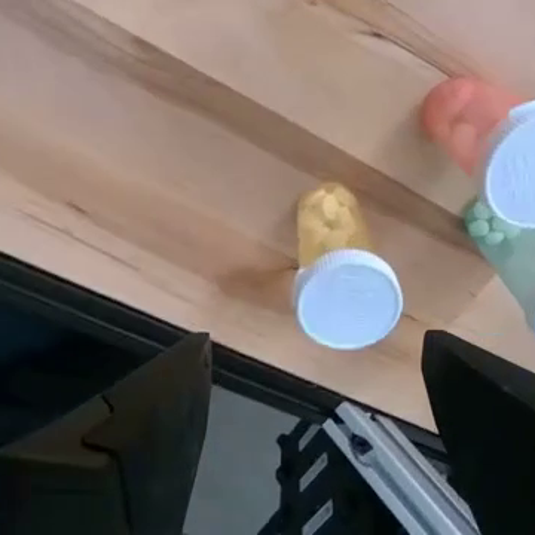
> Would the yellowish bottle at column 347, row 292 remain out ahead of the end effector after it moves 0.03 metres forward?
no
